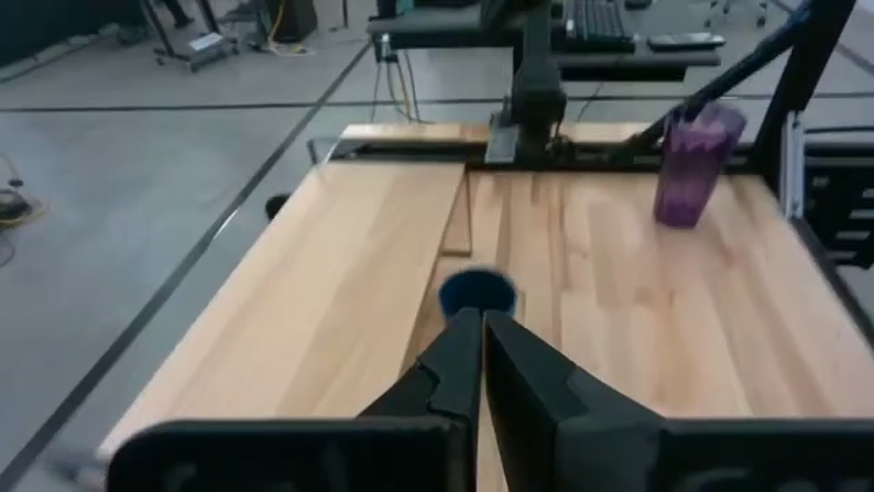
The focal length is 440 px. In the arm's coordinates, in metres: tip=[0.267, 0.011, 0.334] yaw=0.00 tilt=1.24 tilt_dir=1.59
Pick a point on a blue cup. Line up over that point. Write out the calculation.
Blue cup: at (475, 293)
Going straight down, the gripper lands: below the image
Gap right in the image ≈ 0.008 m
Gap up in the image ≈ 0.248 m
Image right, in the arm's axes = (cos(yaw), sin(yaw)) = (cos(0.00), sin(0.00)) = (1.000, 0.000)
Image up, in the arm's axes = (-sin(yaw), cos(yaw)) = (0.000, 1.000)
Move = gap right × image right + gap up × image up = 0.008 × (1.000, 0.000) + 0.248 × (0.000, 1.000) = (0.008, 0.248) m
Target = tip + move = (0.267, 0.011) + (0.008, 0.248) = (0.275, 0.259) m
Length of the move = √(0.008² + 0.248²) = 0.248 m
Lined up before the move (within 0.02 m)? 0.248 ≥ 0.02, so no
